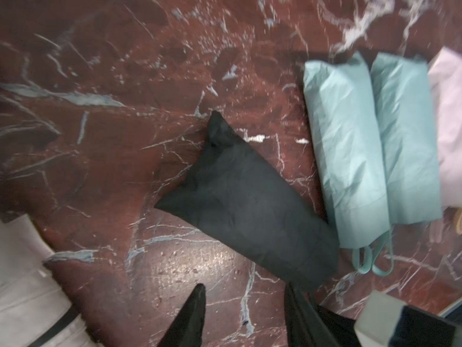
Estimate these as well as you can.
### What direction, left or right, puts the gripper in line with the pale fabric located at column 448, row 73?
Looks like right.

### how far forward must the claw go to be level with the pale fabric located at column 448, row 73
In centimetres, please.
About 18.8 centimetres.

